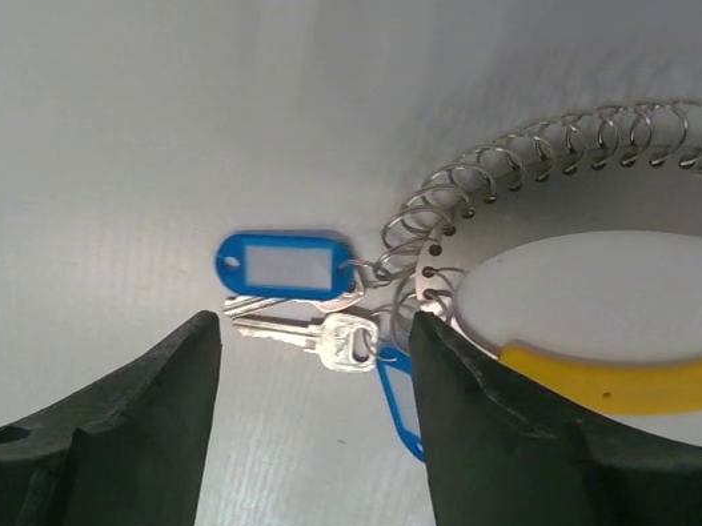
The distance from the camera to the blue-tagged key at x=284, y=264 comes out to 0.198 m.
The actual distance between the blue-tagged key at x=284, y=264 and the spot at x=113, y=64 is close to 0.085 m.
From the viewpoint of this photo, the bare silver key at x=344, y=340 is 0.207 m away.
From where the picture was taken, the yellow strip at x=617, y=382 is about 0.200 m away.
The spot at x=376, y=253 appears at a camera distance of 0.194 m.
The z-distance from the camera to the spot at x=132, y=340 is 0.218 m.
